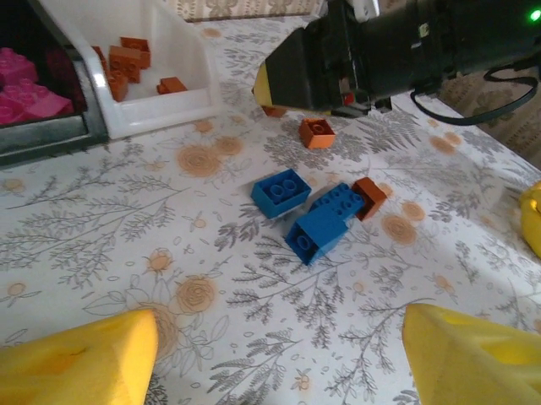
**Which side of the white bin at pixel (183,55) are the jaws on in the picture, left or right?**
Right.

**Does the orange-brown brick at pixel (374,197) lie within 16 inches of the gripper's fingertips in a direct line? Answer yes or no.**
Yes.

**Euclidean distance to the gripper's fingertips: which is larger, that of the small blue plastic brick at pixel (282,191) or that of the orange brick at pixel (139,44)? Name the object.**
The orange brick.

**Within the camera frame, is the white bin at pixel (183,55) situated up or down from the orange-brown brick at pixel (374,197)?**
Up.

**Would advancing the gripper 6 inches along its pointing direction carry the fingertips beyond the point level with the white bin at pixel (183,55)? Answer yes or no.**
No.

